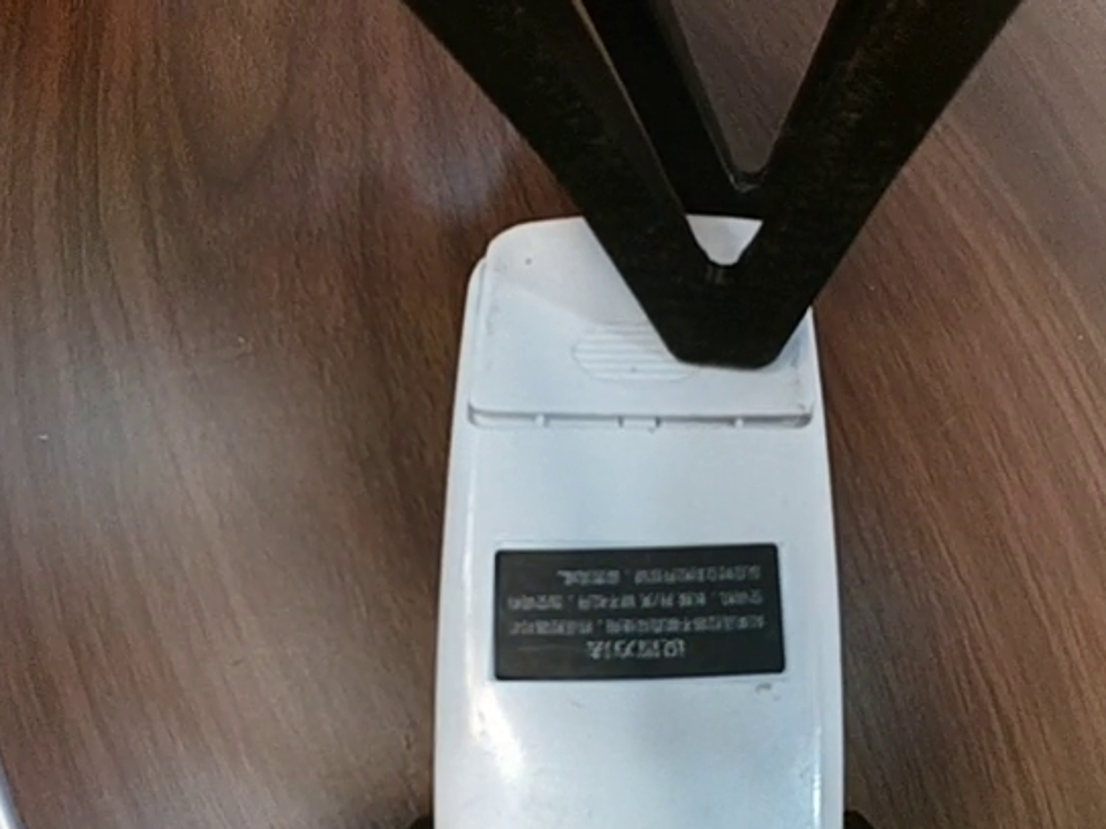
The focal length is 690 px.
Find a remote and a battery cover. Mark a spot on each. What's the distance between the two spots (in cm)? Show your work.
Remote: pixel (636, 795), depth ≈ 7.8 cm
Battery cover: pixel (544, 347), depth ≈ 9.2 cm
Offset across the image ≈ 5.7 cm
Depth offset = 9.2 - 7.8 = 1.4 cm
Total distance = sqrt(offset across the image^2 + depth offset^2) = sqrt(5.7^2 + 1.4^2) = 5.9 cm
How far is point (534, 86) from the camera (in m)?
0.06
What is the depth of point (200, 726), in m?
0.09
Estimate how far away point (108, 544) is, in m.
0.10
